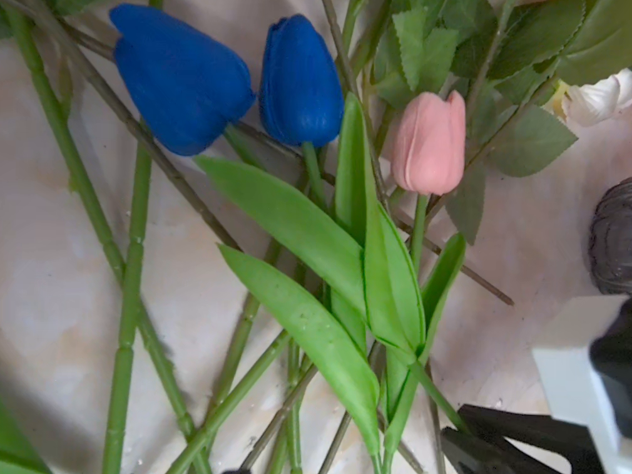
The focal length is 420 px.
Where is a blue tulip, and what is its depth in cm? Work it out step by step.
Location: (187, 79)
Endpoints: (131, 96), (217, 42)
Size in the image = √((217 − 131)² + (96 − 42)²) = 102 px
Physical size ≈ 3.1 cm
Depth = focal length × physical size / size in the image = 420 × 3.1 / 102 = 12.8 cm
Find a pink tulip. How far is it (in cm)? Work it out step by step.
Location: (428, 144)
Endpoints: (395, 141), (464, 143)
Size in the image = √((464 − 395)² + (143 − 141)²) = 69 px
Physical size ≈ 3.1 cm
Depth = focal length × physical size / size in the image = 420 × 3.1 / 69 = 18.9 cm
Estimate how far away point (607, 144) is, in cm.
35.0
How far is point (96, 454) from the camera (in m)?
0.157
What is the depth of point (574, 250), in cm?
32.5
